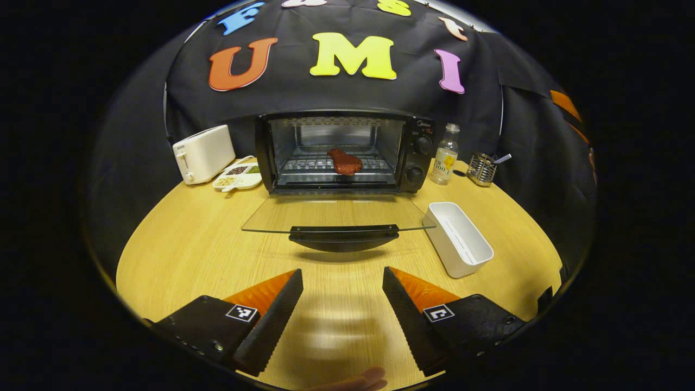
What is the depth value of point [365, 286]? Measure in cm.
Maybe 19.5cm.
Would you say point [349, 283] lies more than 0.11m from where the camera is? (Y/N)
Y.
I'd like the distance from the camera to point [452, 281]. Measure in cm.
18.7cm from the camera.
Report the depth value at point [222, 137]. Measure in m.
0.431m, roughly.
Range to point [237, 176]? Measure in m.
0.406m.
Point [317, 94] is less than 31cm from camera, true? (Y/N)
N.
